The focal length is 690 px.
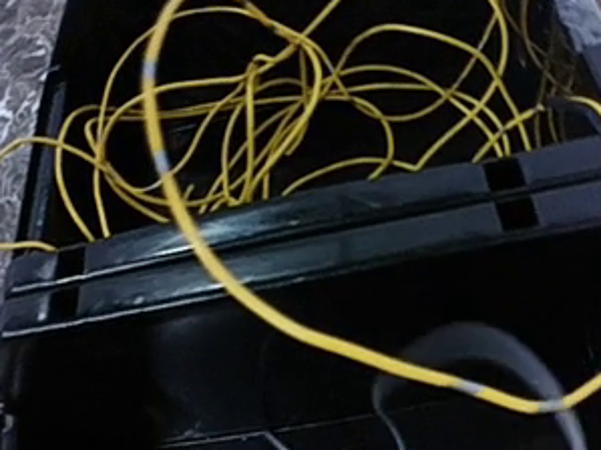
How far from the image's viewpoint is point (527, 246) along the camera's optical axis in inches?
4.63

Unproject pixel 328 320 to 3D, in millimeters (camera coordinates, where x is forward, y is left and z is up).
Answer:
(134, -5, -19)

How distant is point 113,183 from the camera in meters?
0.211

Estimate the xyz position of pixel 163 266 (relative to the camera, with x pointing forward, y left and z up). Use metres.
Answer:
(0.132, 0.027, -0.008)

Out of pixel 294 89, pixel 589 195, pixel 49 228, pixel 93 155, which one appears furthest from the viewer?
pixel 294 89

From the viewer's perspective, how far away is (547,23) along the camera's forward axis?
0.156 metres

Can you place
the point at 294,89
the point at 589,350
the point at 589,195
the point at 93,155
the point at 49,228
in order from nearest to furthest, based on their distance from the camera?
the point at 589,195
the point at 589,350
the point at 49,228
the point at 93,155
the point at 294,89

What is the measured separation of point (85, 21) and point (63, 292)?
0.381 ft

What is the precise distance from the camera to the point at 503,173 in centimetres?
12.7

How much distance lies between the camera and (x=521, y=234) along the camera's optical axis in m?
0.116

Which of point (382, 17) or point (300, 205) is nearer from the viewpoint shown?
point (300, 205)

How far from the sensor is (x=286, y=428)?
0.186 m

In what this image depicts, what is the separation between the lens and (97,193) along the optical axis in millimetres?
196

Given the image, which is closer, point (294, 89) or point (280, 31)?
point (280, 31)

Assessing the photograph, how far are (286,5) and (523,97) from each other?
81mm

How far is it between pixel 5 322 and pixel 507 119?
164 millimetres

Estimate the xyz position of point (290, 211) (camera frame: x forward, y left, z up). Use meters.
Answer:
(0.131, 0.002, 0.002)

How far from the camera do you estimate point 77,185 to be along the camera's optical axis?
0.688 feet

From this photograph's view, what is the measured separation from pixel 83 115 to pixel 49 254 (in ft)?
0.313

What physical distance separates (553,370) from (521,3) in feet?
0.330

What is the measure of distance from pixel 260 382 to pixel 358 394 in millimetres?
28

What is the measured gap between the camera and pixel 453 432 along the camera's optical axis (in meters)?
0.174

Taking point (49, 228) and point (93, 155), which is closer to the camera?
point (49, 228)
